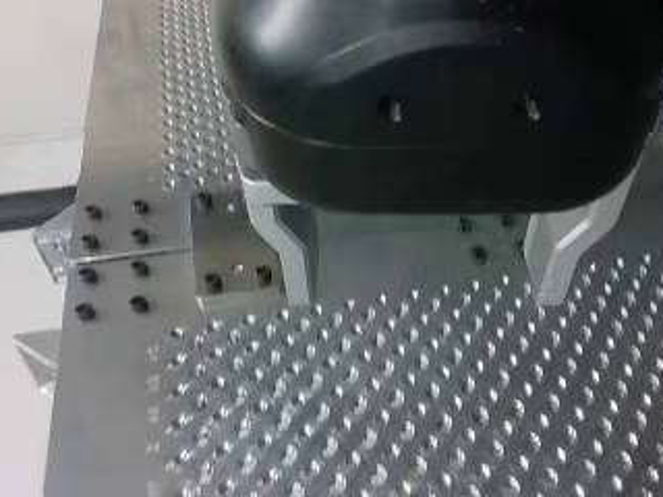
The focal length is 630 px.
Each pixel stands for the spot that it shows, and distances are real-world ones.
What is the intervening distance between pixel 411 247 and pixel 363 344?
8.7 centimetres

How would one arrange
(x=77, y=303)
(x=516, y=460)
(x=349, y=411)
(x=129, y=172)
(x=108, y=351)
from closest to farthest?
(x=516, y=460) < (x=349, y=411) < (x=108, y=351) < (x=77, y=303) < (x=129, y=172)

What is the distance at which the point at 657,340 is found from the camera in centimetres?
35.5

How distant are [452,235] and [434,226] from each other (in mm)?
14

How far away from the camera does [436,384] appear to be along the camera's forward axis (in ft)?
1.105

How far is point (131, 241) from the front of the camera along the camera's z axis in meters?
0.420

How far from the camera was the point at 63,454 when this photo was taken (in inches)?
12.30

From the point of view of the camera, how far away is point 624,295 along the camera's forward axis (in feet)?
1.249

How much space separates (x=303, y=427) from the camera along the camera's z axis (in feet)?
1.050

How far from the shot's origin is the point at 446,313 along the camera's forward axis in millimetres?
372

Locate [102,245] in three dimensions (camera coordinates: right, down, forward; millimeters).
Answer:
(-147, -2, 418)

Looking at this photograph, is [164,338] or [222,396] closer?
[222,396]

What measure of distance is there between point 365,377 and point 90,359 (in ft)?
0.494

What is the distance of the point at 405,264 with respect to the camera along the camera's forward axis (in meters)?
0.403

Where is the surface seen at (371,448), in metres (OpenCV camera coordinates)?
(0.020, 0.100, 0.310)

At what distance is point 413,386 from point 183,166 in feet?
0.817

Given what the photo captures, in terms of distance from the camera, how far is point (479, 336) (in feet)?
1.178

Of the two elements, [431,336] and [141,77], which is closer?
[431,336]

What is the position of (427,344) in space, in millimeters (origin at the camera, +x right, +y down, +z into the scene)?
(55, 55, 357)

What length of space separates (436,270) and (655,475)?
168 millimetres

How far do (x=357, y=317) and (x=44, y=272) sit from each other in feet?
0.720

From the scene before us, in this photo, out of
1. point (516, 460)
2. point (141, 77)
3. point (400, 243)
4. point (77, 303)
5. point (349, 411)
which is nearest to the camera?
point (516, 460)

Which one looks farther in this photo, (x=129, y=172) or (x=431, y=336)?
(x=129, y=172)
